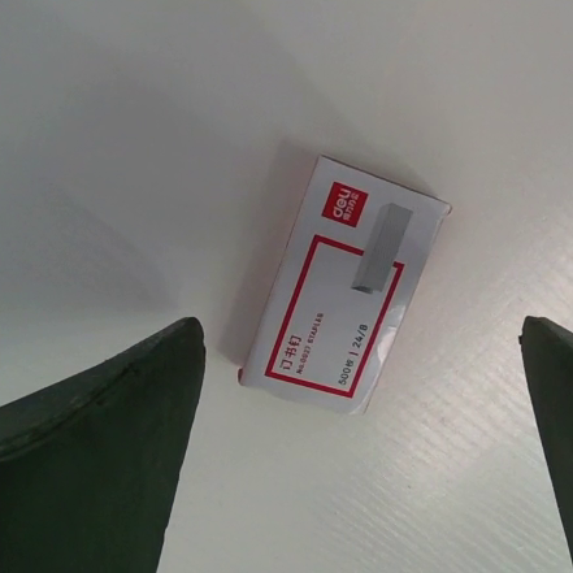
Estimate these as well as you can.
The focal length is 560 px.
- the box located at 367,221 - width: 3.9 centimeters
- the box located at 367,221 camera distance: 15.3 centimeters
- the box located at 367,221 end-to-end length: 6.8 centimeters
